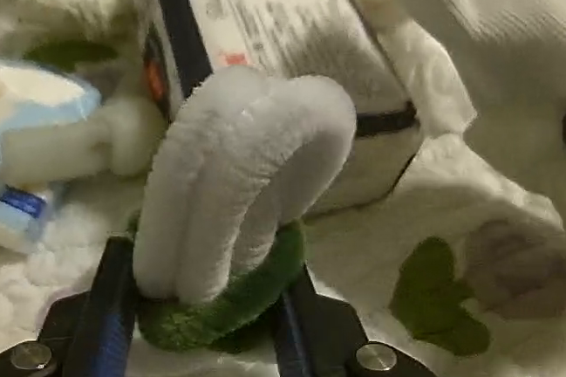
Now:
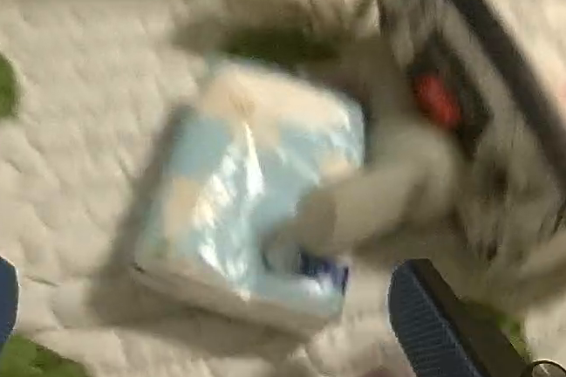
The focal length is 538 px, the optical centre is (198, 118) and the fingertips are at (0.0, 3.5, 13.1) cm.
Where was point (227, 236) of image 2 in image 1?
out of view
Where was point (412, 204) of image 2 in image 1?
[105, 157]
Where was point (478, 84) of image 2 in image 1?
[165, 61]
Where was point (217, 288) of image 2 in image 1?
out of view
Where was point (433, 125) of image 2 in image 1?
[144, 98]
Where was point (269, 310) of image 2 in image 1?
out of view
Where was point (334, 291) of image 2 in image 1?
[28, 216]
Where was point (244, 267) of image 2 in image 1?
out of view
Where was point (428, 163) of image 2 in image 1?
[112, 125]
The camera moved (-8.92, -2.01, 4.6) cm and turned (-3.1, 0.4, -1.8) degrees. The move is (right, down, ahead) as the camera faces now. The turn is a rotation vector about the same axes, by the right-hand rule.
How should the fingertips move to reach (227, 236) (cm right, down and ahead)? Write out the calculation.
Same point in image 1: out of view, so can't triangulate
Depth ≈ 12.1 cm
Right of the camera = (x − centre x) × depth ÷ focal length = (227 − 198) × 12.1 ÷ 538 = 0.7 cm
Down from the camera = (y − centre y) × depth ÷ focal length = (236 − 118) × 12.1 ÷ 538 = 2.7 cm
From the fingertips = (right, down, depth) − fingertips = (0.7, 2.7, 12.1) − (0.0, 3.5, 13.1) = (0.7, -0.8, -1.0) cm
Between the fingers? maybe
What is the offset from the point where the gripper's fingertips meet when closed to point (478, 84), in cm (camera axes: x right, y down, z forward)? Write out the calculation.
Same point in image 1: (165, 61)
Lens distortion: too large to triangulate
Depth ≈ 13.2 cm
Right of the camera ≈ 7.6 cm
Down from the camera ≈ -0.9 cm
From the fingertips = (right, down, depth) − fingertips = (7.6, -0.9, 13.2) − (0.0, 3.5, 13.1) = (7.6, -4.4, 0.1) cm
Between the fingers? no
